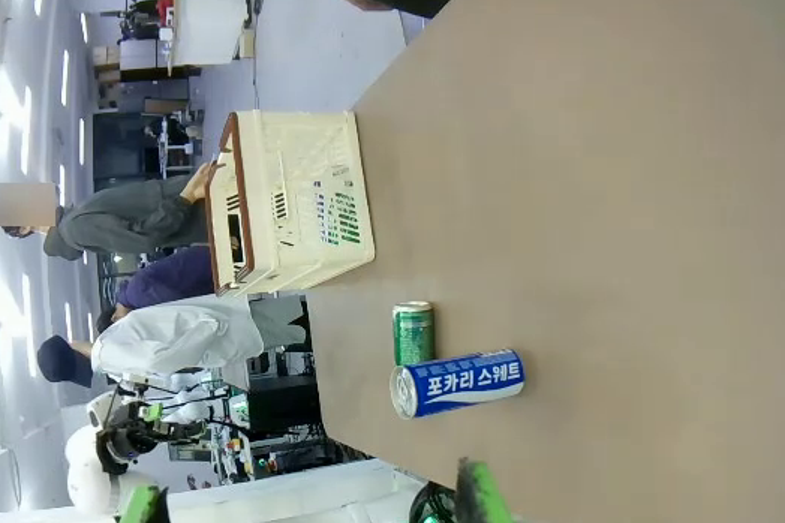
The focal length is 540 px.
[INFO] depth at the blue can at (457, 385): 502 millimetres
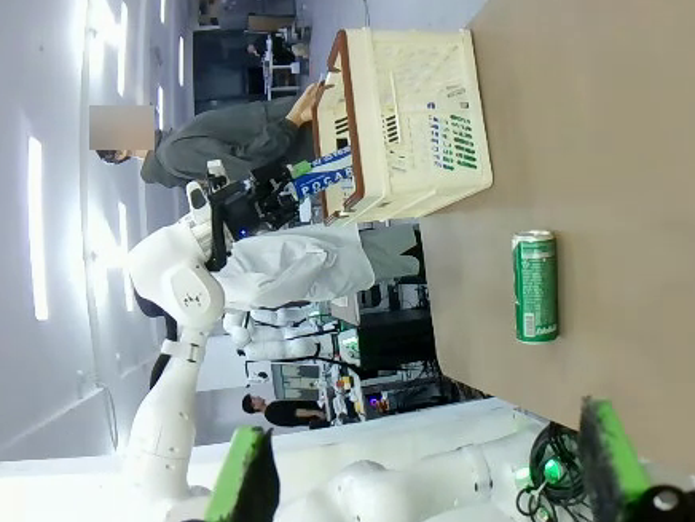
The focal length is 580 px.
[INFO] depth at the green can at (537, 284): 671 millimetres
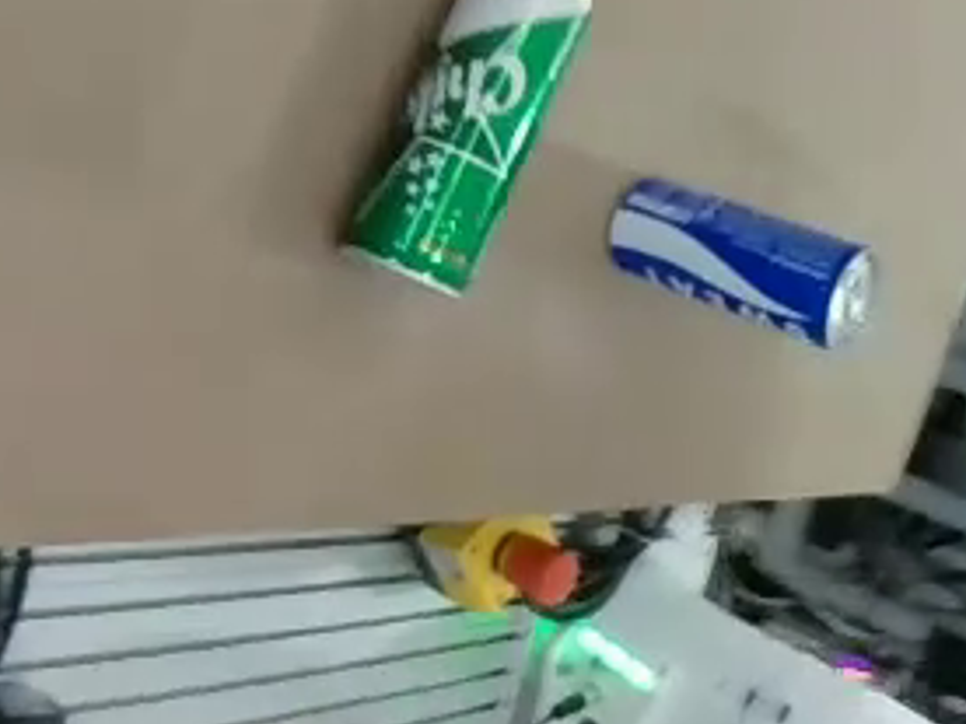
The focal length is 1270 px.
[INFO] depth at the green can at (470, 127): 471 millimetres
